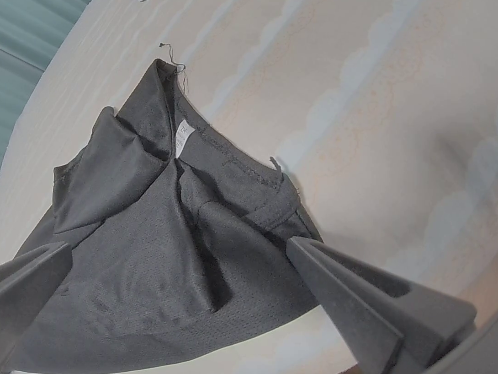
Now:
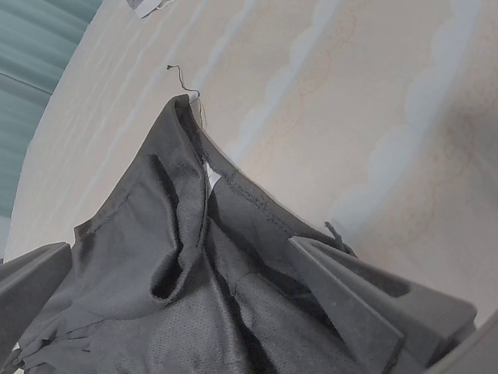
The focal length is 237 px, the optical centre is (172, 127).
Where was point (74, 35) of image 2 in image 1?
[71, 15]
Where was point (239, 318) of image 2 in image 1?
[201, 242]
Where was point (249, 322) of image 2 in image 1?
[209, 244]
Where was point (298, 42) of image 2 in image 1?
[268, 27]
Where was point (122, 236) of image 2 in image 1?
[107, 184]
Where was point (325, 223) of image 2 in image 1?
[271, 158]
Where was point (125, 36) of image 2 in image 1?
[123, 17]
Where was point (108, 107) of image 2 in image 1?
[103, 80]
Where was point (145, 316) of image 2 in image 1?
[122, 248]
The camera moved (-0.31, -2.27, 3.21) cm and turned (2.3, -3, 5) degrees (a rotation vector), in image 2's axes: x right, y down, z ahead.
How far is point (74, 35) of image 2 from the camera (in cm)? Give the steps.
Same point in image 1: (71, 15)
Lens distortion: too large to triangulate
Depth ~ 150.1 cm
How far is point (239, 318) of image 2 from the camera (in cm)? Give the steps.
Same point in image 1: (201, 242)
Lens distortion: too large to triangulate
Depth ~ 9.1 cm
